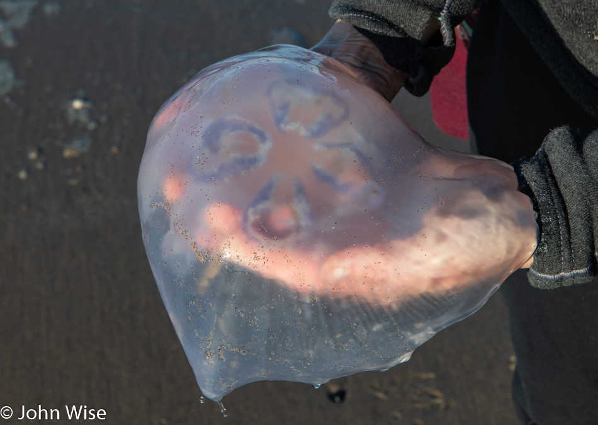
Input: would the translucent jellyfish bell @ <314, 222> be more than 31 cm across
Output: Nope.
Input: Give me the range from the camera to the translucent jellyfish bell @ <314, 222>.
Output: 39.8 cm.
